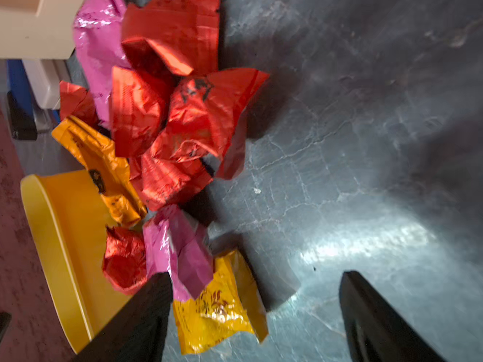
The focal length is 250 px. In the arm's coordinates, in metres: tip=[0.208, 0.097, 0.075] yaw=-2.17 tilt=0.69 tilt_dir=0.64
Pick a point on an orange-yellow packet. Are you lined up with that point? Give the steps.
Orange-yellow packet: at (228, 310)
Where the gripper would land if it went straight down: (322, 218)
Offset right in the image ~ -0.049 m
Offset up in the image ~ -0.071 m
Image right, in the arm's axes = (cos(yaw), sin(yaw)) = (cos(-2.17), sin(-2.17)) = (-0.564, -0.826)
Image up, in the arm's axes = (-sin(yaw), cos(yaw)) = (0.826, -0.564)
Move = offset right * image right + offset up * image up = -0.049 * (-0.564, -0.826) + (-0.071) * (0.826, -0.564) = (-0.031, 0.081) m
New position = tip + move = (0.208, 0.097) + (-0.031, 0.081) = (0.177, 0.178) m
Distance to move = sqrt((-0.031)**2 + 0.081**2) = 0.087 m
Lined up (within 0.02 m)? 0.087 >= 0.02, so no
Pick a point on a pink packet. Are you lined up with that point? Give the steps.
Pink packet: at (102, 11)
Where the gripper would land if it went straight down: (322, 218)
Offset right in the image ~ -0.181 m
Offset up in the image ~ 0.123 m
Image right, in the arm's axes = (cos(yaw), sin(yaw)) = (cos(-2.17), sin(-2.17)) = (-0.564, -0.826)
Image up, in the arm's axes = (-sin(yaw), cos(yaw)) = (0.826, -0.564)
Move = offset right * image right + offset up * image up = -0.181 * (-0.564, -0.826) + 0.123 * (0.826, -0.564) = (0.204, 0.080) m
New position = tip + move = (0.208, 0.097) + (0.204, 0.080) = (0.412, 0.177) m
Distance to move = sqrt(0.204**2 + 0.080**2) = 0.219 m
Lined up (within 0.02 m)? 0.219 >= 0.02, so no
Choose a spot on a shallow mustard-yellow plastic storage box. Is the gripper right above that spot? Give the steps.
Shallow mustard-yellow plastic storage box: at (68, 215)
Where the gripper would land if it went straight down: (322, 218)
Offset right in the image ~ -0.268 m
Offset up in the image ~ -0.063 m
Image right, in the arm's axes = (cos(yaw), sin(yaw)) = (cos(-2.17), sin(-2.17)) = (-0.564, -0.826)
Image up, in the arm's axes = (-sin(yaw), cos(yaw)) = (0.826, -0.564)
Move = offset right * image right + offset up * image up = -0.268 * (-0.564, -0.826) + (-0.063) * (0.826, -0.564) = (0.099, 0.257) m
New position = tip + move = (0.208, 0.097) + (0.099, 0.257) = (0.307, 0.354) m
Distance to move = sqrt(0.099**2 + 0.257**2) = 0.275 m
Lined up (within 0.02 m)? 0.275 >= 0.02, so no
